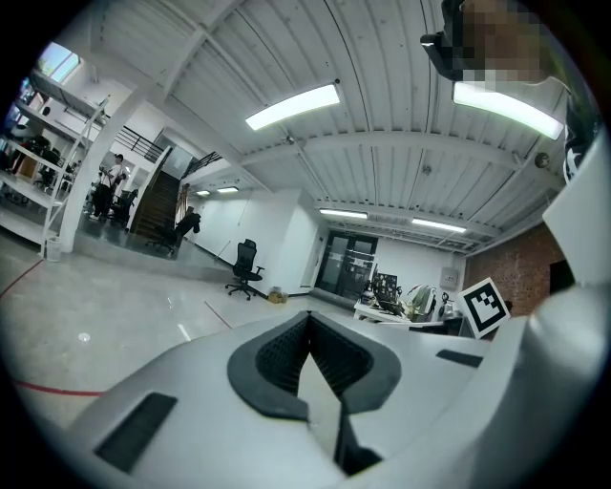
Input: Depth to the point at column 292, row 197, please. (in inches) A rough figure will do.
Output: 137
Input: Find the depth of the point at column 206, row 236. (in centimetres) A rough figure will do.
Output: 484
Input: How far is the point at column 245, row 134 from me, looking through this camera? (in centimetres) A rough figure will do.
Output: 209
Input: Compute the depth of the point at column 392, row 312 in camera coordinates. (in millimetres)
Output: 1340
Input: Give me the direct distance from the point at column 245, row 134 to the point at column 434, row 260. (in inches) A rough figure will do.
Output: 235
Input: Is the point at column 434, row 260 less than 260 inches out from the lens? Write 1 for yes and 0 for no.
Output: 1
